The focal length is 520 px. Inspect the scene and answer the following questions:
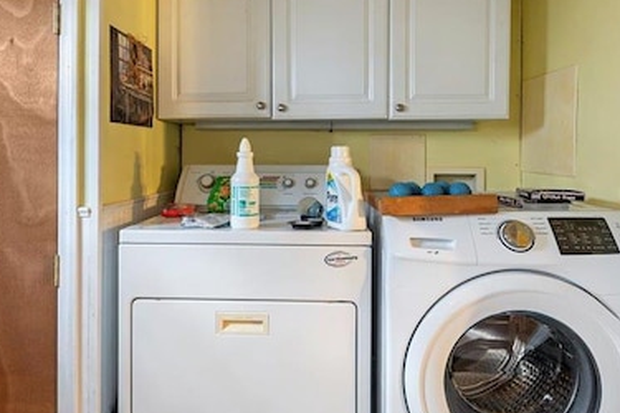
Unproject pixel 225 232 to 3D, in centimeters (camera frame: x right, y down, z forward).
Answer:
(-25, 8, 155)

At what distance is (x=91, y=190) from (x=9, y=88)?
389 millimetres

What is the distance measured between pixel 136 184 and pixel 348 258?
2.81ft

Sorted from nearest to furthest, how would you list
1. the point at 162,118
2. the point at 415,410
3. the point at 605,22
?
the point at 415,410, the point at 605,22, the point at 162,118

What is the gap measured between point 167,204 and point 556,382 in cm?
157

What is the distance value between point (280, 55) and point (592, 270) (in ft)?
4.26

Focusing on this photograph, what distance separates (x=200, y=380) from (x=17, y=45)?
3.76 feet

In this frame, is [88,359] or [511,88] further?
[511,88]

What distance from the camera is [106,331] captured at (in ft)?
5.35

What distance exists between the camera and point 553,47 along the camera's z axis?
208 cm

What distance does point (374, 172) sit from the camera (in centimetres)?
234

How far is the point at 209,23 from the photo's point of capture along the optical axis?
2001mm

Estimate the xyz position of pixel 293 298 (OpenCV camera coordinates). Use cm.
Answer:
(-5, 27, 154)

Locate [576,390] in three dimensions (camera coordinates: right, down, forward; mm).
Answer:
(748, 520, 1490)

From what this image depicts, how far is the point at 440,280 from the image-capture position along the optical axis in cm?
145

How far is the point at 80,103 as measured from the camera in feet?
5.08

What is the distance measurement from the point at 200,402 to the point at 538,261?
1.05 m

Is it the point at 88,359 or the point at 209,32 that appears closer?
the point at 88,359

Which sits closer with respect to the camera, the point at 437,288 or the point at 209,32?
the point at 437,288

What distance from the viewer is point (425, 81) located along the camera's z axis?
2.01 metres

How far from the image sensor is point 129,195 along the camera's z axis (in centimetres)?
182

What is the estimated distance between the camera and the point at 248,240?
60.7 inches

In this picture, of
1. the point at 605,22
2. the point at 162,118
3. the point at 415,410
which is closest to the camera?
the point at 415,410
